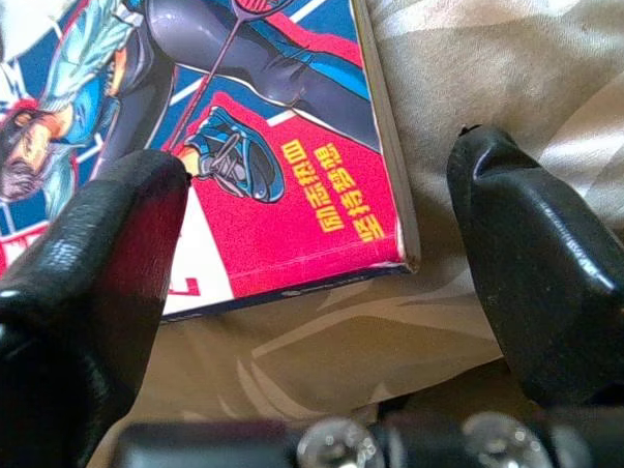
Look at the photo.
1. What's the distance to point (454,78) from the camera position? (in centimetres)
9.9 centimetres
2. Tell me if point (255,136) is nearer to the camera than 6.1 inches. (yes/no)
yes
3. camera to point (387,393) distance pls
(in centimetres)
14.6 centimetres
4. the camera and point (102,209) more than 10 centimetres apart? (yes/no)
no
